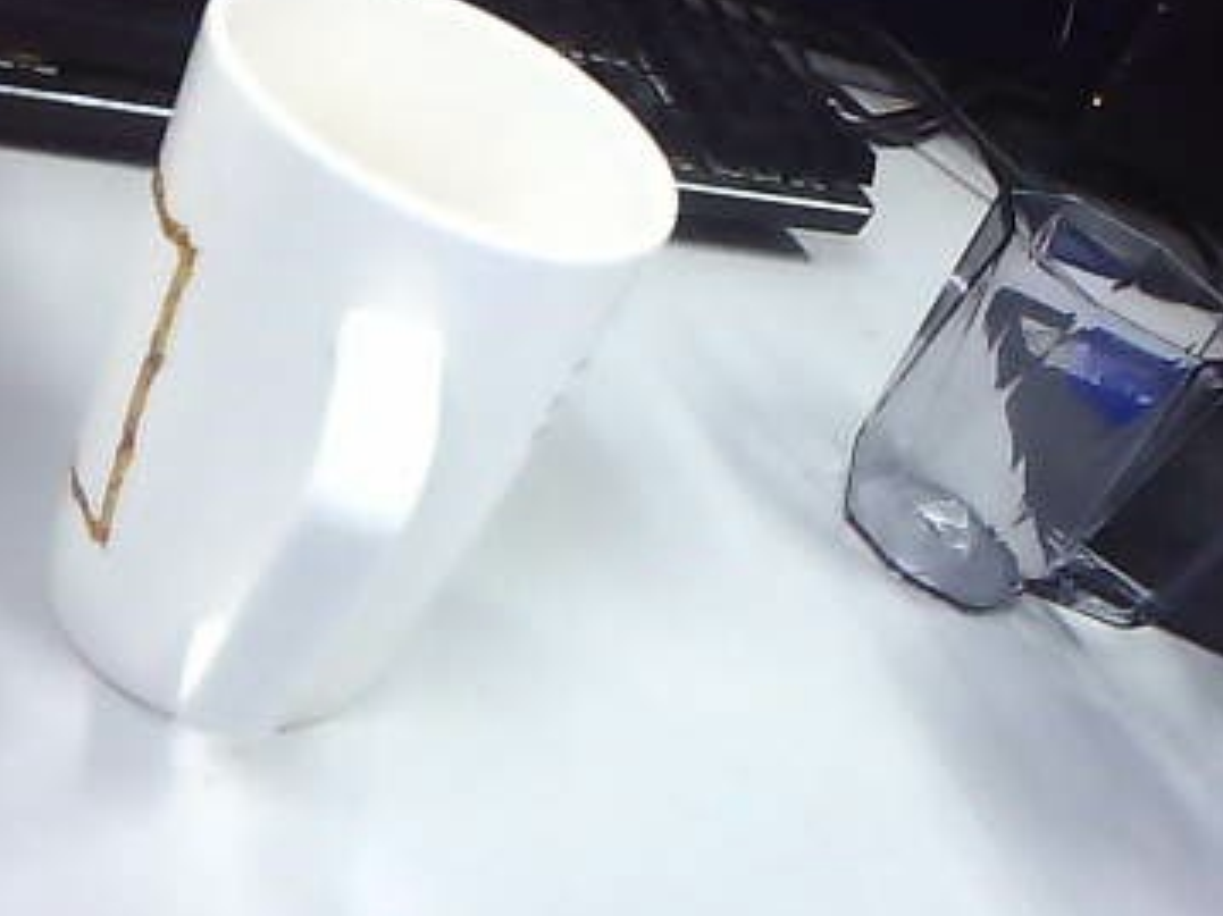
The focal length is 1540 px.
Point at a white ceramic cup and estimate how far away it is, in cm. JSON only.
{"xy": [352, 342], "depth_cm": 22.8}
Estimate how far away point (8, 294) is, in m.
0.36
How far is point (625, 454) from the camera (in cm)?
42.3
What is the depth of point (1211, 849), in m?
0.41
